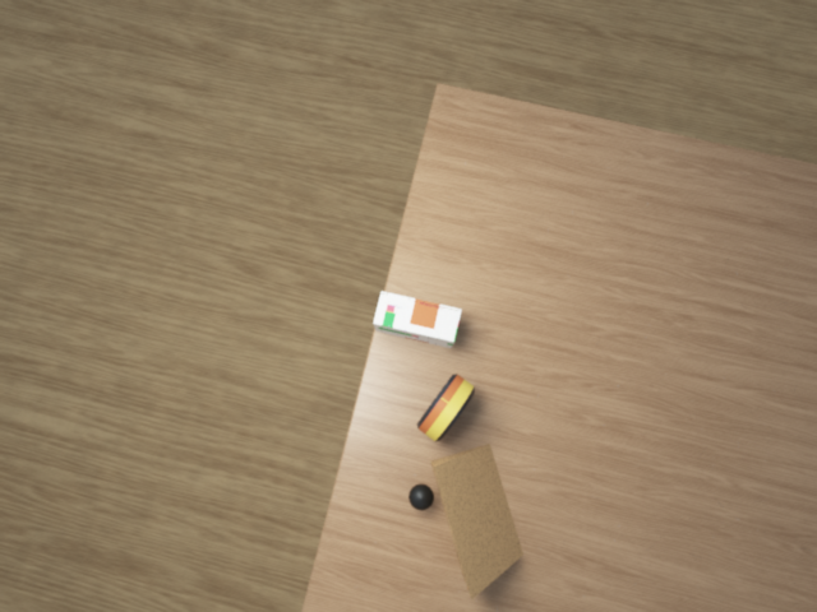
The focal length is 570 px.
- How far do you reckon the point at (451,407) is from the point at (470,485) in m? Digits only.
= 0.10
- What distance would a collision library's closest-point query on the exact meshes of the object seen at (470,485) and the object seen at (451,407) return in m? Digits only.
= 0.02
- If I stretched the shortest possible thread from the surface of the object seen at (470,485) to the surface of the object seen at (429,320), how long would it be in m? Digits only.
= 0.14
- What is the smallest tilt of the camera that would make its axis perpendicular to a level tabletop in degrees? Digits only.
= 12
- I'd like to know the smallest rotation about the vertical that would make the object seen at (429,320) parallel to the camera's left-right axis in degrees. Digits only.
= 13
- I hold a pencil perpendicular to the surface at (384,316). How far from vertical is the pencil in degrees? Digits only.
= 0
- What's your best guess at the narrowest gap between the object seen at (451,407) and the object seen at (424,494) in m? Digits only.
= 0.06
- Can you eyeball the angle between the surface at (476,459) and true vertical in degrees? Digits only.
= 36
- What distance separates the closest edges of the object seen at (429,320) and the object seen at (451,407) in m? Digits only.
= 0.04
